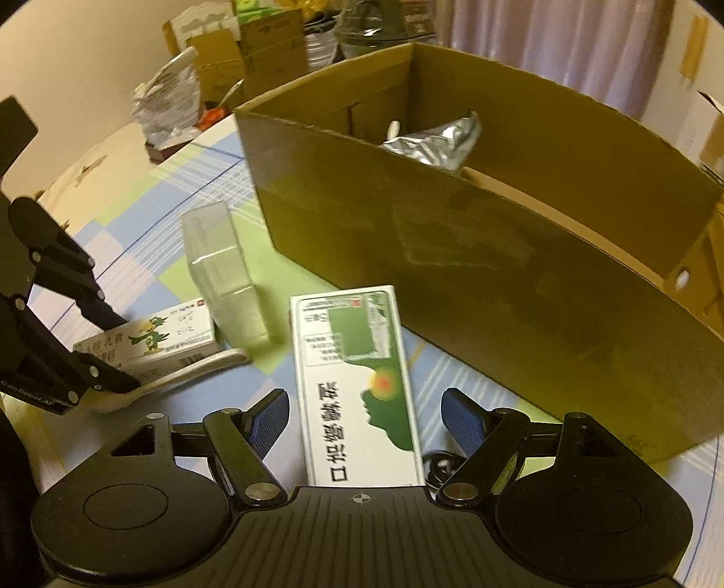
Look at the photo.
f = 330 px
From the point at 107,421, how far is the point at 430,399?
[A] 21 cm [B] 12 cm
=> A
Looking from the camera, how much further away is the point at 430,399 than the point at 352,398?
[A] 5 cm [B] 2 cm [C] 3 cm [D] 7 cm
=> C
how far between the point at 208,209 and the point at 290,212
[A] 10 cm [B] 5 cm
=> B
